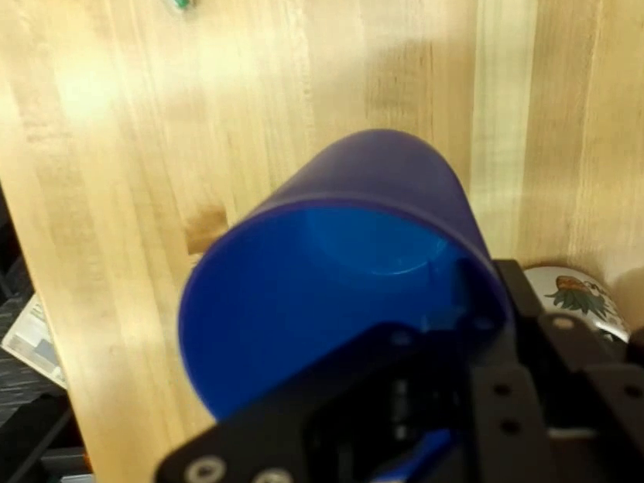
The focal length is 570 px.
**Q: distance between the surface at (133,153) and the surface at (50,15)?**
0.075 meters.

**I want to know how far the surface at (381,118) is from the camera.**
0.281 meters.

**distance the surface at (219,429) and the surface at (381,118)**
0.213 meters.

